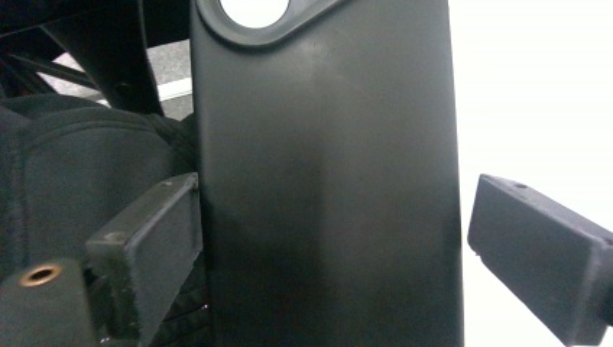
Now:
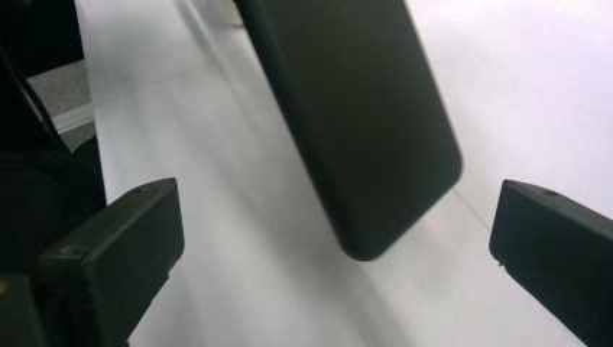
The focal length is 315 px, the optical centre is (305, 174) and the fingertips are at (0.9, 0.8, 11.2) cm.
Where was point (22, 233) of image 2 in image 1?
[139, 186]
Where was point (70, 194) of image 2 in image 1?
[176, 158]
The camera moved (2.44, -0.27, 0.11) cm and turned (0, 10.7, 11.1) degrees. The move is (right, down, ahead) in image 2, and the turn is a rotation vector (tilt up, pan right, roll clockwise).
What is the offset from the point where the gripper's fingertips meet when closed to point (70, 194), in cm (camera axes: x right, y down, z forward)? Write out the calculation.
Same point in image 1: (176, 158)
Lens distortion: small, but the parallax is too slight for a reliable depth
Estimated depth ~ 23.9 cm
Right of the camera ~ -18.1 cm
Down from the camera ~ 1.5 cm
From the fingertips = (right, down, depth) - fingertips = (-18.1, 1.5, 23.9) - (0.9, 0.8, 11.2) = (-19.0, 0.7, 12.7) cm
Between the fingers? no
